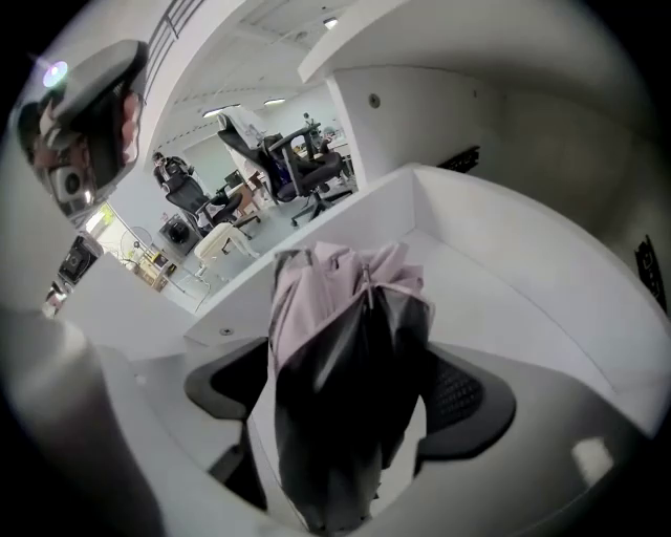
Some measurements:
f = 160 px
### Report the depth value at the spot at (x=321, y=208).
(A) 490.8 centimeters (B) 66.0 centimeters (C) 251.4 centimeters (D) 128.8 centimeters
D

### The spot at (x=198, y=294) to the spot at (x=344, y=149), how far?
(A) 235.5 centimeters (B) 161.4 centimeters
A

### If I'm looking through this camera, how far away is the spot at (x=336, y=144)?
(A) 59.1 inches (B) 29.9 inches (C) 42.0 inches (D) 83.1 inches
A

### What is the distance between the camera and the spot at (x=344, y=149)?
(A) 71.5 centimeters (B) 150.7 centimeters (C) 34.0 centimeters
B

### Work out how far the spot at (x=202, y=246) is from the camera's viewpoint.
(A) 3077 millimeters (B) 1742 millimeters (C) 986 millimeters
C

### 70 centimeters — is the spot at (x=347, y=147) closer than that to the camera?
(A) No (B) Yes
A

